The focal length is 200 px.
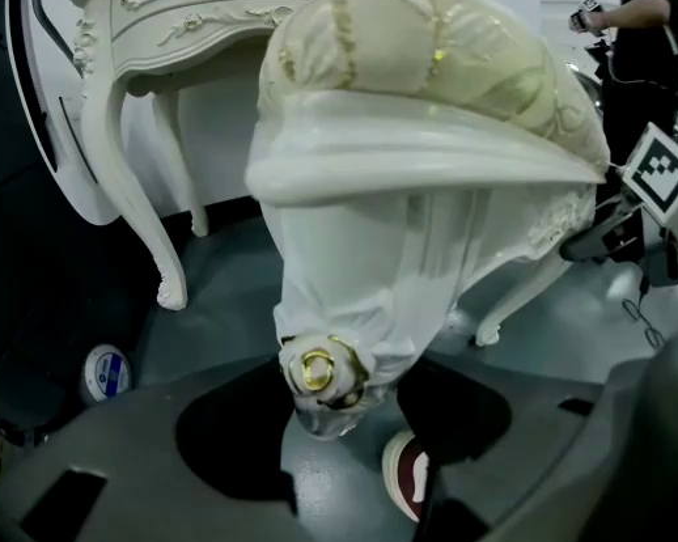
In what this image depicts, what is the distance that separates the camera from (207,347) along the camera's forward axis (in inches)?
15.68

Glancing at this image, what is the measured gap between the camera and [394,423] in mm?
303

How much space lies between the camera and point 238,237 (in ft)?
2.358

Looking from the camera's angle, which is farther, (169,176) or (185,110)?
(169,176)

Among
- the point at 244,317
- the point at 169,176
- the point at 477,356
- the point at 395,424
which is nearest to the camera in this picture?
the point at 395,424

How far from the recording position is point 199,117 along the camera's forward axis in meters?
0.516

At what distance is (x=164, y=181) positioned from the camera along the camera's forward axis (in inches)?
23.61

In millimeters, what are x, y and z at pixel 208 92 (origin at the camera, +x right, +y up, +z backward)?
(-474, 634, -472)

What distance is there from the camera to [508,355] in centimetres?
35.9

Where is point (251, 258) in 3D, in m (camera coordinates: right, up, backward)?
(-0.288, 0.039, -0.623)

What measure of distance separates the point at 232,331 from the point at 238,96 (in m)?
0.802

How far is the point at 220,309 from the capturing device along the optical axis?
47.5 cm

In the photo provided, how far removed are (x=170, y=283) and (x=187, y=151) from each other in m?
0.527

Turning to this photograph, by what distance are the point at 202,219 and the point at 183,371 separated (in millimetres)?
619

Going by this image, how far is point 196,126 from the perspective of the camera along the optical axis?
53.4cm

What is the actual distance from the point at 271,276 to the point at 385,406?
0.435 meters

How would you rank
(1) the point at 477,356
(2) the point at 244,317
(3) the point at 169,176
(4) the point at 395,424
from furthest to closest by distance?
(3) the point at 169,176
(2) the point at 244,317
(1) the point at 477,356
(4) the point at 395,424

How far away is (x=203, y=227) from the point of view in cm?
73.7

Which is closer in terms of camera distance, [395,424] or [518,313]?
[395,424]

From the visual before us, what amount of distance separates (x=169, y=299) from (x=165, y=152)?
52.2 centimetres

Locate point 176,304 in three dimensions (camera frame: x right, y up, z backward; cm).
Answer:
(-45.1, -10.0, -45.9)

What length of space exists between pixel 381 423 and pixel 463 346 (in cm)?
24.6

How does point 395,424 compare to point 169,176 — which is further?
point 169,176
